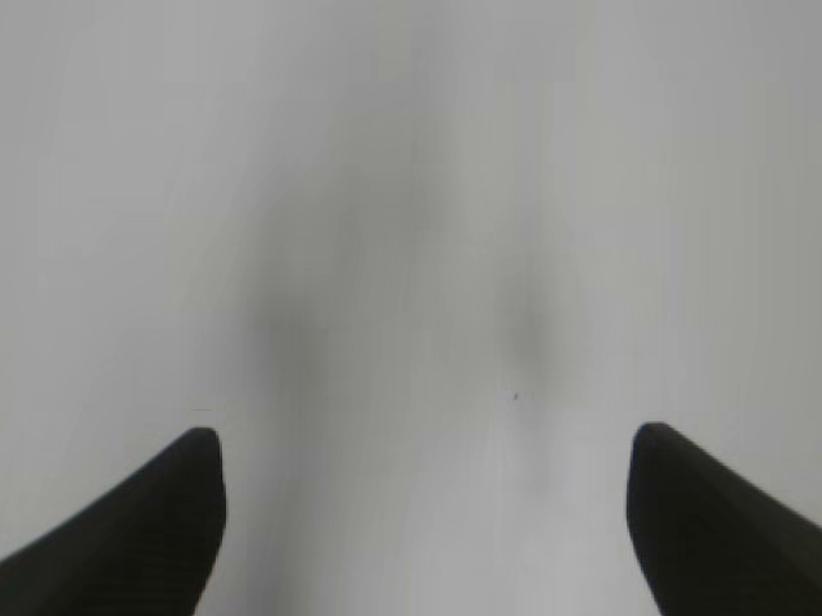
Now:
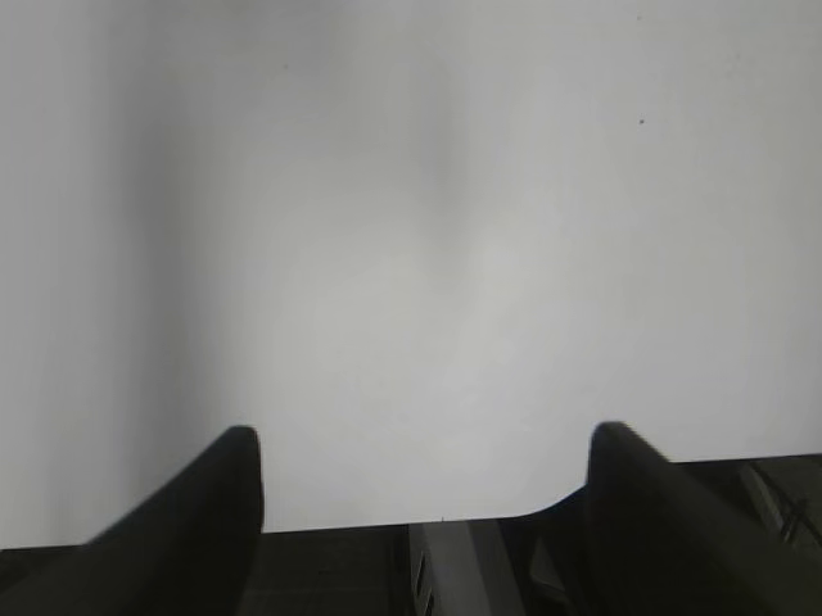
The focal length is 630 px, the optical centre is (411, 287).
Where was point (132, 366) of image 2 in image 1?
out of view
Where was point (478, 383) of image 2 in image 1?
out of view
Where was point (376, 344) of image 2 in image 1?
out of view
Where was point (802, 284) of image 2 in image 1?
out of view
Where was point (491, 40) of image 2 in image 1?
[573, 467]
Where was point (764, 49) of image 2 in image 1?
out of view
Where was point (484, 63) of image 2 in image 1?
[567, 489]
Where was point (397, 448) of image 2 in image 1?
out of view
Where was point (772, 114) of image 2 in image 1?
out of view
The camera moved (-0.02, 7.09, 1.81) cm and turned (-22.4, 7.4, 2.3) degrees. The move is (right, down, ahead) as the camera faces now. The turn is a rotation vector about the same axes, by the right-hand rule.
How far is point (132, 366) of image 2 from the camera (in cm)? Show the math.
Match in image 1: out of view, so can't triangulate
Depth ≈ 30.6 cm
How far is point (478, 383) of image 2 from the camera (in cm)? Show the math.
Match in image 1: out of view, so can't triangulate
Depth ≈ 31.2 cm
